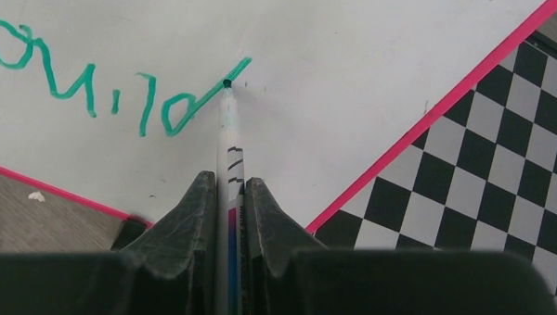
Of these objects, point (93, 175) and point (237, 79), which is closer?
point (237, 79)

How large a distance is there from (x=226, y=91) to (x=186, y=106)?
2.5cm

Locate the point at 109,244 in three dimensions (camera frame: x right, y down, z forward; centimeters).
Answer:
(-11.7, 6.0, 26.9)

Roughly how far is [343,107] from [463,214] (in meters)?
0.22

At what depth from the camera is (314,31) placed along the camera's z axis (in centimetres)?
16.2

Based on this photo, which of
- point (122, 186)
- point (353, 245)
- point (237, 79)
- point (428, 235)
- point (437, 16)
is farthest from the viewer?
point (428, 235)

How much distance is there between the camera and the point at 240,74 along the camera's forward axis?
0.18m

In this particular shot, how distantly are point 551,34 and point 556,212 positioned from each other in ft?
0.61

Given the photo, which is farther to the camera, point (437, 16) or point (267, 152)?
point (267, 152)

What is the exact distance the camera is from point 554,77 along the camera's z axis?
407 mm

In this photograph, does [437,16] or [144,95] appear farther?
[144,95]

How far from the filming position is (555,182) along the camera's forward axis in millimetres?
401

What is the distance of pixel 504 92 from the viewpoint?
1.250 ft

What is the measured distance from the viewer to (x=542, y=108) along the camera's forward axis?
39.9 centimetres

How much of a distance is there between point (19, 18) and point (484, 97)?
363 mm

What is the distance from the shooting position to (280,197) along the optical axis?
0.755 feet

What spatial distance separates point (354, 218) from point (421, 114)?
146 millimetres

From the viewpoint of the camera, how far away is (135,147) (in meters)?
0.21

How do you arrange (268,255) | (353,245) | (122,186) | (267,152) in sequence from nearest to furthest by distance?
(268,255) < (267,152) < (122,186) < (353,245)

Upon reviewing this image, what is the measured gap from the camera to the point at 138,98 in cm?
18.6

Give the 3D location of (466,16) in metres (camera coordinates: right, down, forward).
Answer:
(0.071, -0.054, 0.157)

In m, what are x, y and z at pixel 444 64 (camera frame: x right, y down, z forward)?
(0.068, -0.039, 0.171)

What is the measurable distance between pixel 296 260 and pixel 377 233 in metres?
0.30
